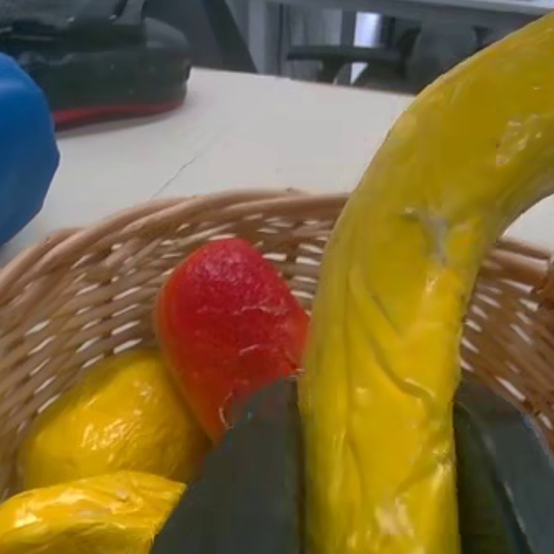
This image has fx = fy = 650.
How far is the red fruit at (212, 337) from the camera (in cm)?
20.8
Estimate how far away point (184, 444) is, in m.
0.208
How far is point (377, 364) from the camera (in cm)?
7.6
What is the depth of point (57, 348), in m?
0.208
